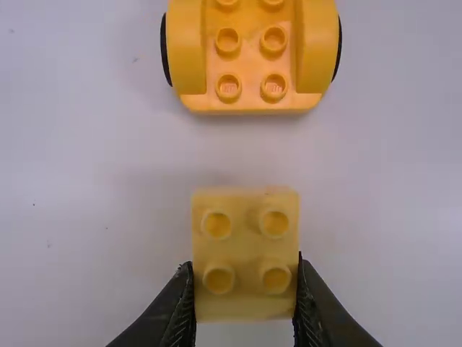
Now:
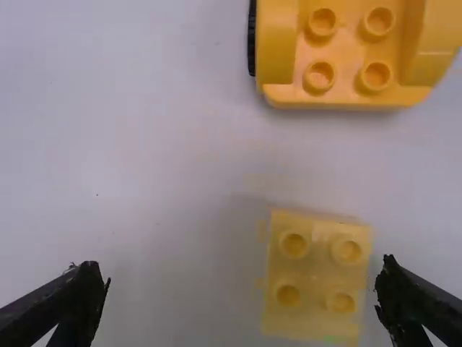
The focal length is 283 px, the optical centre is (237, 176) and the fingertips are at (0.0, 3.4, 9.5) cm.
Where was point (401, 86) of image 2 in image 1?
[298, 93]
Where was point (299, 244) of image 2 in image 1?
[223, 223]
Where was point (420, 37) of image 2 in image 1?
[303, 54]
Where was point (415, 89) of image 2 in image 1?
[309, 95]
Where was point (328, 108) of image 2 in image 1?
[241, 113]
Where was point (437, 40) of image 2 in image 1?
[317, 56]
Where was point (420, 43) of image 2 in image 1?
[304, 58]
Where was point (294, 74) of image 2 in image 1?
[207, 85]
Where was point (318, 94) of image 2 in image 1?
[230, 102]
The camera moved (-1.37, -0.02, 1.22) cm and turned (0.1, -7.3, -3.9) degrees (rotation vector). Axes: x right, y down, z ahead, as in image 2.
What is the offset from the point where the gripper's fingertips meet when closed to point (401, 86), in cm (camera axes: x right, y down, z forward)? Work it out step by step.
Same point in image 1: (298, 93)
Lens distortion: small
Without the rotation = (298, 93) rotated by (-0.1, 7.3, 3.9) degrees = (343, 96)
Disparity in x = 343 - 401 = -58 px
Pixels from centre = 343 - 237 = 106 px
Depth = (focal length * move right - pixels from centre * move ahead) / disparity = (283 * (-1.37) - 106 * 1.22) / (-58) = (-387.71 - 129.32) / (-58) = -517.03 / (-58) = 8.9 cm
Right of the camera = (x - centre x) * depth / focal length = (401 - 237) * 8.9 / 283 = 5.2 cm
Down from the camera = (y - centre y) * depth / focal length = (86 - 176) * 8.9 / 283 = -2.8 cm
From the fingertips = (right, down, depth) - fingertips = (5.2, -2.8, 8.9) - (0.0, 3.4, 9.5) = (5.2, -6.2, -0.6) cm
Between the fingers? no
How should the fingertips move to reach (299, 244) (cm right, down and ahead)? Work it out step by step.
Same point in image 1: (223, 223)
Lens distortion: small
Without the rotation = (223, 223) rotated by (-0.1, 7.3, 3.9) degrees = (256, 224)
Disparity in x = 256 - 299 = -43 px
Pixels from centre = 256 - 237 = 19 px
Depth = (focal length * move right - pixels from centre * move ahead) / disparity = (283 * (-1.37) - 19 * 1.22) / (-43) = (-387.71 - 23.18) / (-43) = -410.89 / (-43) = 9.6 cm
Right of the camera = (x - centre x) * depth / focal length = (299 - 237) * 9.6 / 283 = 2.1 cm
Down from the camera = (y - centre y) * depth / focal length = (244 - 176) * 9.6 / 283 = 2.3 cm
From the fingertips = (right, down, depth) - fingertips = (2.1, 2.3, 9.6) - (0.0, 3.4, 9.5) = (2.1, -1.1, 0.1) cm
Between the fingers? maybe
